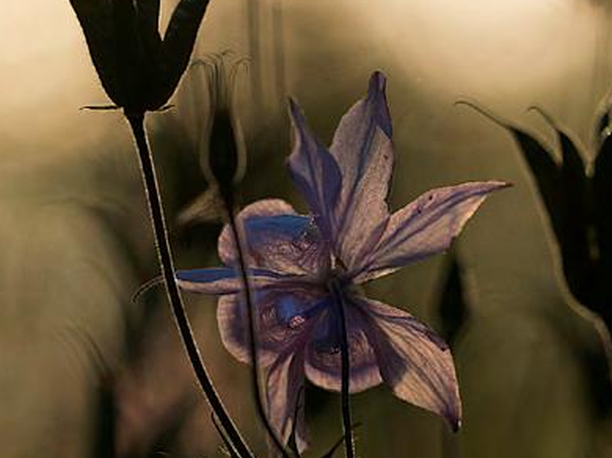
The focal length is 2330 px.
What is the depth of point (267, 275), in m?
0.316
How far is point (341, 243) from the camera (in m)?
0.313
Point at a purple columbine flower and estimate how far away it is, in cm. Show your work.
Pixel: (336, 270)
Opposite edges: (302, 439), (377, 72)
Span in pixels = sqrt((377 - 302)^2 + (439 - 72)^2) = 375 px
Real span ≈ 5.1 cm
Distance from the camera = focal length * real span / span in pixels = 2330 * 5.1 / 375 = 31.7 cm
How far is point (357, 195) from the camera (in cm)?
30.8
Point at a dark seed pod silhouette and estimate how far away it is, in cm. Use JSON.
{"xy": [135, 25], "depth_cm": 27.8}
